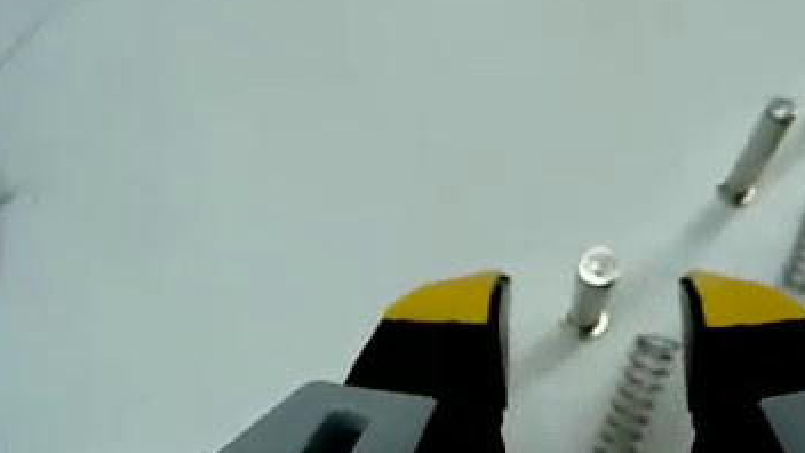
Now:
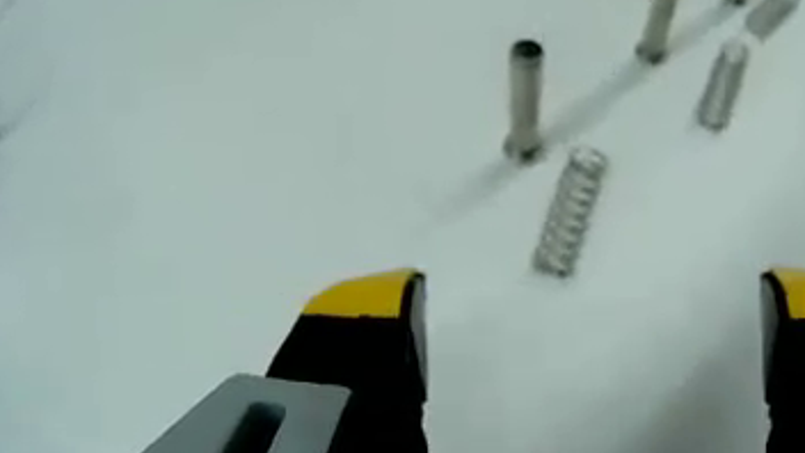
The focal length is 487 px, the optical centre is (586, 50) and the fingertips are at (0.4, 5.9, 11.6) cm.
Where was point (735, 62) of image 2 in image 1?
out of view
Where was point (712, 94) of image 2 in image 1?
[803, 247]
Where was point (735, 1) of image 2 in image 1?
out of view
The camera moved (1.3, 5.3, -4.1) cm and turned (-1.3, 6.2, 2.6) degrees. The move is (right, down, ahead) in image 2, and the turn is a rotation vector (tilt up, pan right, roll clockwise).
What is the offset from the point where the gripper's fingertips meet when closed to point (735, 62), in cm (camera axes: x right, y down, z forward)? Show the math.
Same point in image 1: out of view, so can't triangulate
Depth ≈ 24.0 cm
Right of the camera ≈ 7.6 cm
Down from the camera ≈ 0.7 cm
Offset = (right, down, depth) - fingertips = (7.6, 0.7, 24.0) - (0.4, 5.9, 11.6) = (7.2, -5.2, 12.4) cm
Between the fingers? no
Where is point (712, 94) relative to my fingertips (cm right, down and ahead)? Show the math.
Same point in image 1: (803, 247)
Lens distortion: too large to triangulate
Depth ≈ 22.5 cm
Right of the camera ≈ 6.0 cm
Down from the camera ≈ 2.1 cm
Offset = (right, down, depth) - fingertips = (6.0, 2.1, 22.5) - (0.4, 5.9, 11.6) = (5.6, -3.8, 10.9) cm
Between the fingers? no
